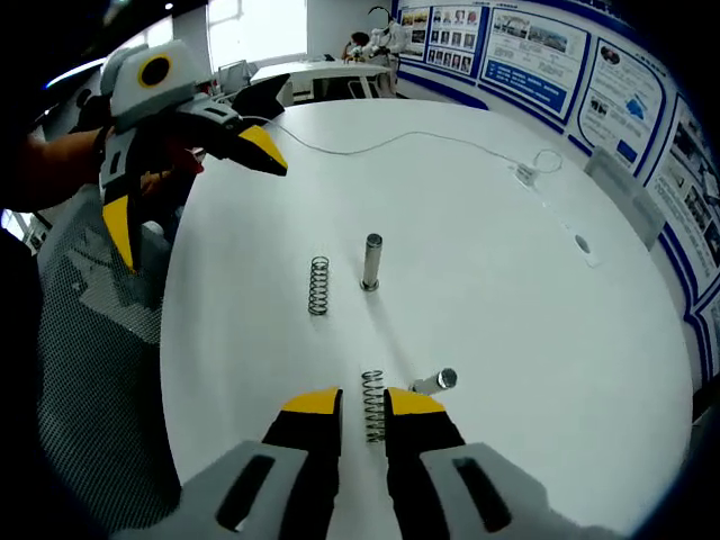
1. distance point (447,302) and the pin @ (433,381)
Answer in centimetres. Just the number.
10.1
2. So how much further back is the pin @ (433,381) than point (324,410), then? Answer in centimetres. Just the number.
3.5
3. How far is it from point (489,177) over to point (248,135)? Answer in centimetres. Just the number.
37.5
4. Which is nearer in depth, point (489,177) or point (511,225)?
point (511,225)
5. distance from camera to point (447,302)? Answer in centimetres. Just the number.
20.3
6. distance camera point (365,221)
Answer in centimetres. Just the number.
25.5
7. Quick one: depth of point (447,91)? Answer in centimetres. Just the number.
227.3
